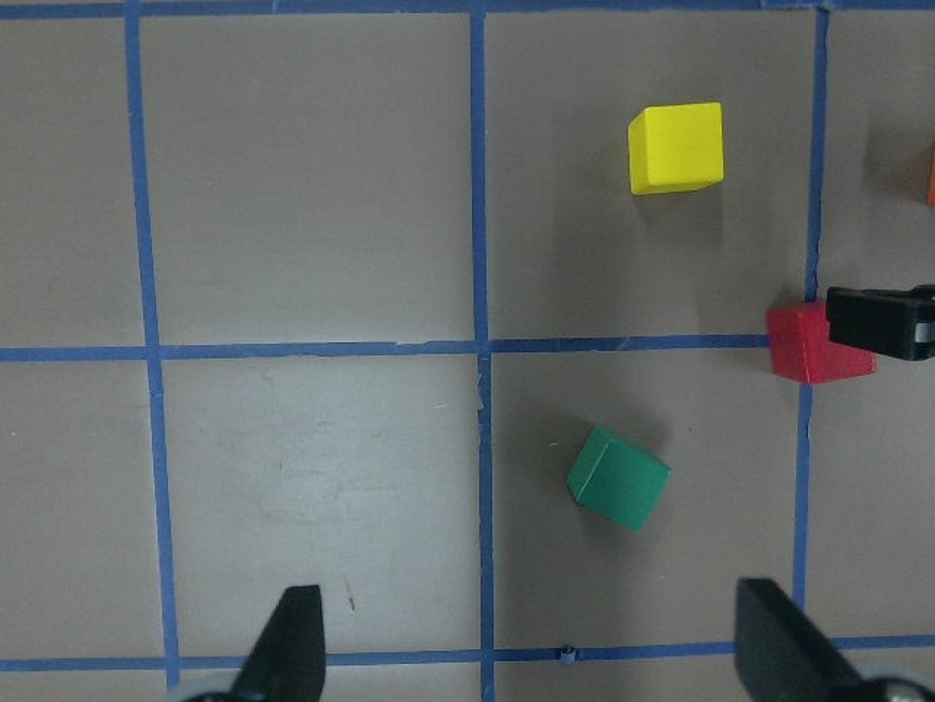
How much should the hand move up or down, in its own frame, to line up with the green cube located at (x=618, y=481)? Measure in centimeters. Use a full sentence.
The up/down offset of the green cube located at (x=618, y=481) from the tool axis, in the gripper's frame, is 6.2 centimeters down.

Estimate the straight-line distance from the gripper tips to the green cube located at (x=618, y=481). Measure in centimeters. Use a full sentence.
The green cube located at (x=618, y=481) is located 31.1 centimeters from the end effector's fingertips.

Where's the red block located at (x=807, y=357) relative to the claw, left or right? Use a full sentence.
Relative to my fingers, the red block located at (x=807, y=357) is on my right.

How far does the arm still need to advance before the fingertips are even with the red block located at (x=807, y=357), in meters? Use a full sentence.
Along the tool axis, the red block located at (x=807, y=357) sits beyond the tool tip by 0.296 meters.

